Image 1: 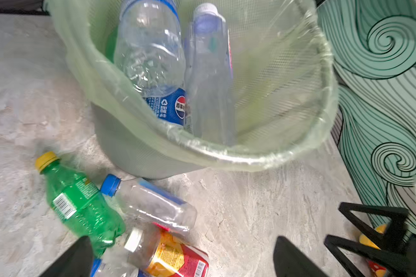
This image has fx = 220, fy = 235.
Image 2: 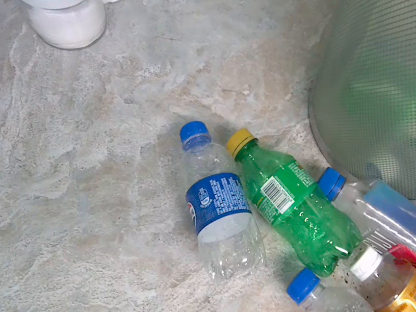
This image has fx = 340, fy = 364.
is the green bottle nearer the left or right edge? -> right
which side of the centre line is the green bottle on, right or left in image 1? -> left
